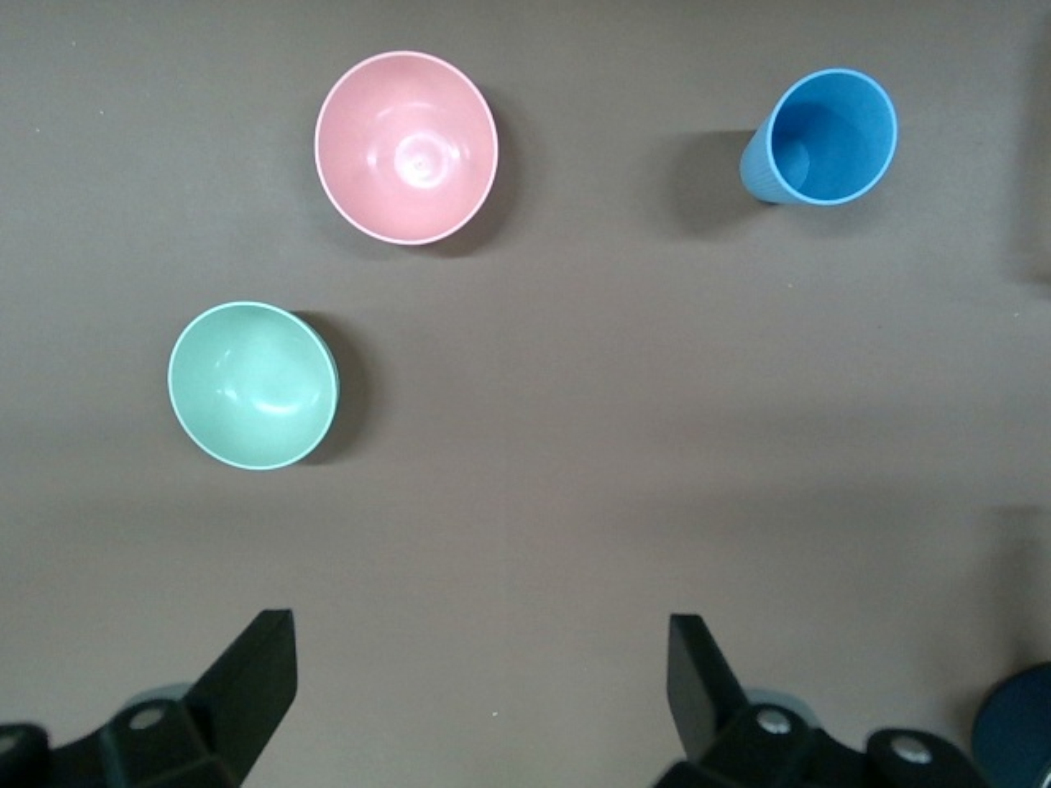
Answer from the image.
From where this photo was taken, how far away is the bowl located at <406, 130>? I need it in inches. 19.7 inches
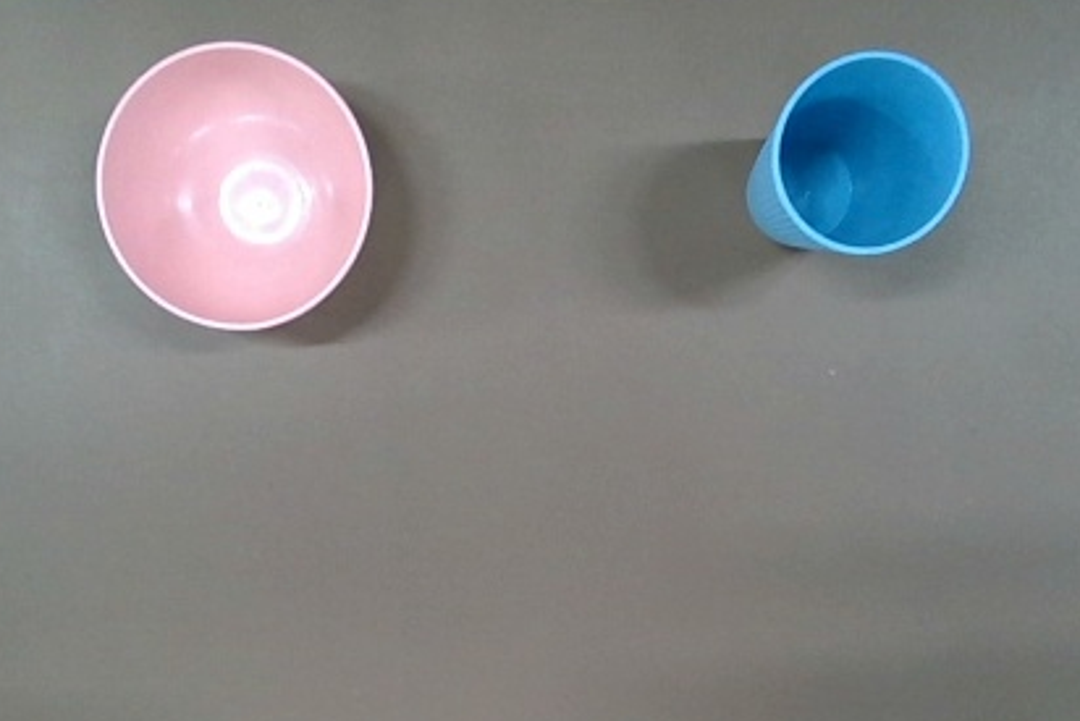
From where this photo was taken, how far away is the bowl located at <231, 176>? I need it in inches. 20.8 inches
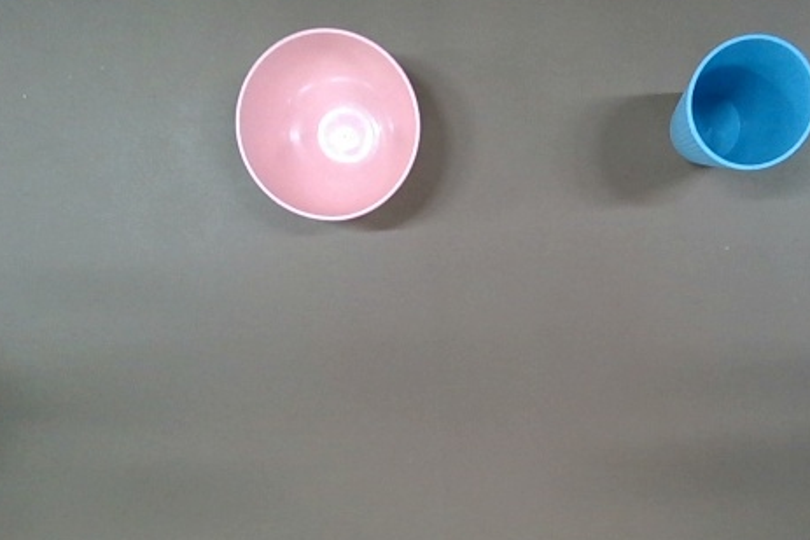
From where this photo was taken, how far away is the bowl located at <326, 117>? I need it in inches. 20.8 inches
